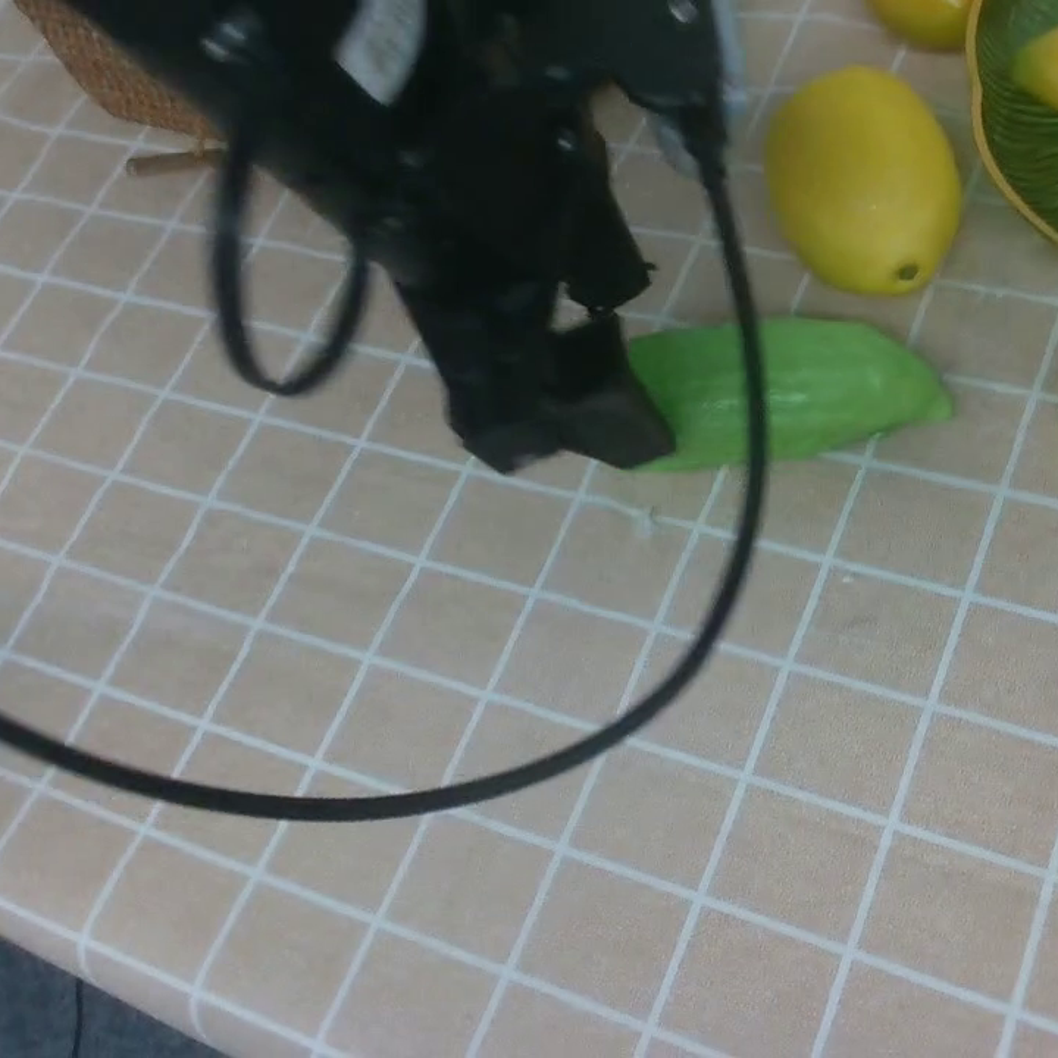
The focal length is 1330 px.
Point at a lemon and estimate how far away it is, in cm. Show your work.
Position in the image: (863, 178)
Opposite edges: (827, 72), (901, 295)
Apparent size = √((901 - 827)² + (295 - 72)²) = 235 px
Actual size ≈ 8.2 cm
Depth = focal length × actual size / apparent size = 1330 × 8.2 / 235 = 46.4 cm
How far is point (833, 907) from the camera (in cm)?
39.5
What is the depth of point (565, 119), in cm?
35.0
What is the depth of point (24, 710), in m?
0.486
